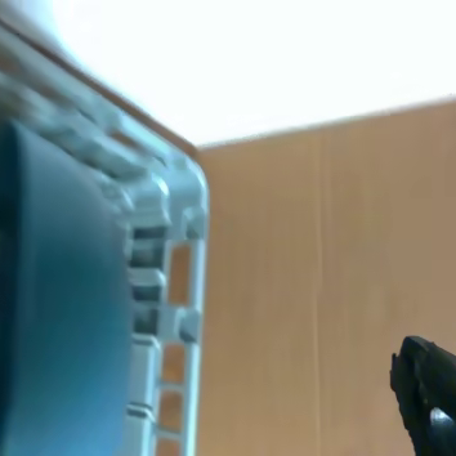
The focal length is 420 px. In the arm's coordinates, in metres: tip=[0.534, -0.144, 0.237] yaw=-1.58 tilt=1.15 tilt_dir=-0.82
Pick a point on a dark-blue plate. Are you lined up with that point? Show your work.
Dark-blue plate: at (57, 289)
Going straight down, the gripper lands at: (60, 366)
Error right in the image ≈ -0.001 m
Error up in the image ≈ 0.021 m
Image right, in the arm's axes = (cos(yaw), sin(yaw)) = (cos(-1.58), sin(-1.58)) = (-0.009, -1.000)
Image up, in the arm's axes = (-sin(yaw), cos(yaw)) = (1.000, -0.009)
Move = error right × image right + error up × image up = -0.001 × (-0.009, -1.000) + 0.021 × (1.000, -0.009) = (0.021, 0.001) m
Goal = tip + move = (0.534, -0.144) + (0.021, 0.001) = (0.555, -0.143) m
Distance to move = √(0.021² + 0.001²) = 0.021 m
Lined up (within 0.02 m)? 0.021 ≥ 0.02, so no
